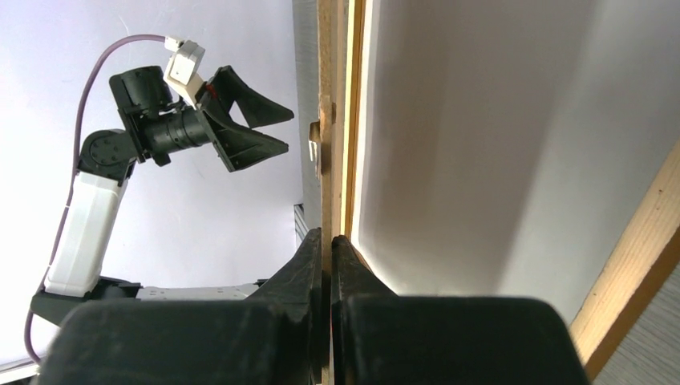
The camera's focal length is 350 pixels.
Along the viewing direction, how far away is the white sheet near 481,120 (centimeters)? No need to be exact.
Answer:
24 centimeters.
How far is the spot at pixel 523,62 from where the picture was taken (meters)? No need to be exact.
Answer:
0.20 meters.
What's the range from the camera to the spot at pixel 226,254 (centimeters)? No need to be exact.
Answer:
90 centimeters.
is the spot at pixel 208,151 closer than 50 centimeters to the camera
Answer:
No.
